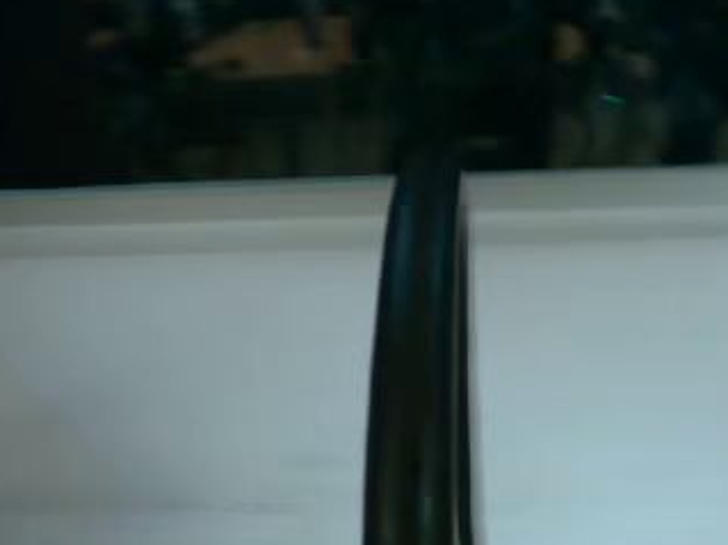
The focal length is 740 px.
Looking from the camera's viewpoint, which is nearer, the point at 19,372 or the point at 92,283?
the point at 92,283

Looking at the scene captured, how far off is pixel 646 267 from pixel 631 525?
24.2 cm

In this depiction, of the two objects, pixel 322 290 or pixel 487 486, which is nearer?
pixel 322 290

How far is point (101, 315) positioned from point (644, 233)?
39.0 cm

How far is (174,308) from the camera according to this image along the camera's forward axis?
0.549 m

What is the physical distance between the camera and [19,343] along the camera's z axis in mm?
579

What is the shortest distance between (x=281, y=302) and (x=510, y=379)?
0.177m

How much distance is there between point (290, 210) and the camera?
1.694 ft

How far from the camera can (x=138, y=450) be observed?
0.615 m

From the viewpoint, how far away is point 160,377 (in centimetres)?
57.8

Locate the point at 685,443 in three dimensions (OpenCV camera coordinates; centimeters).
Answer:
(25.1, 13.3, 55.0)

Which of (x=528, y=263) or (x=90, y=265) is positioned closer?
(x=528, y=263)

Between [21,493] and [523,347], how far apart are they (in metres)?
0.451

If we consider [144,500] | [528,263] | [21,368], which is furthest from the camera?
[144,500]

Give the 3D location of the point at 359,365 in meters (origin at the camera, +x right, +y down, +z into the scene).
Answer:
(-0.002, 0.070, 0.553)

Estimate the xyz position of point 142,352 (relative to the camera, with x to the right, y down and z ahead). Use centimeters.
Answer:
(-16.5, 6.1, 57.0)

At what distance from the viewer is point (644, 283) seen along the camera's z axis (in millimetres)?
496

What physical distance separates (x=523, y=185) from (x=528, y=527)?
0.966 feet

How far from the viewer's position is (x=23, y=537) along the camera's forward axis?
678 millimetres

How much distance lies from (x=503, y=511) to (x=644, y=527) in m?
0.121

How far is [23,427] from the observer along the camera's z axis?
616 millimetres

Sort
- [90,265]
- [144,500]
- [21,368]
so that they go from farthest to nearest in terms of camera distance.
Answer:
[144,500]
[21,368]
[90,265]

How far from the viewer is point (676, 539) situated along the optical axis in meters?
0.597
